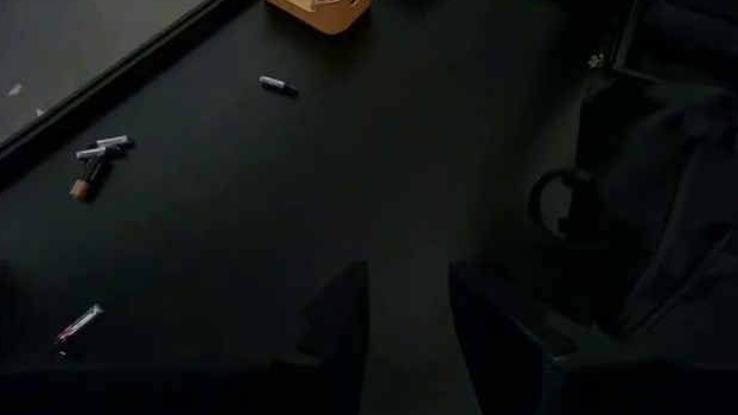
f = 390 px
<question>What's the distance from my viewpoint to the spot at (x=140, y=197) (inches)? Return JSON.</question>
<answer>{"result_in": 16.0}</answer>
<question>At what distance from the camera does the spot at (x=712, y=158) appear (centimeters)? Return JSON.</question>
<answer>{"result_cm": 18.8}</answer>
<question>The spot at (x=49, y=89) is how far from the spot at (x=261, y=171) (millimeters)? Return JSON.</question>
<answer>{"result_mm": 288}</answer>
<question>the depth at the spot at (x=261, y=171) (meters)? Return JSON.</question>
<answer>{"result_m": 0.416}</answer>
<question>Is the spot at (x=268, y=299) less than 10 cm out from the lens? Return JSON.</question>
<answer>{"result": false}</answer>
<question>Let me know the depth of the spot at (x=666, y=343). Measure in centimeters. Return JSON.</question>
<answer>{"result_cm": 34.2}</answer>
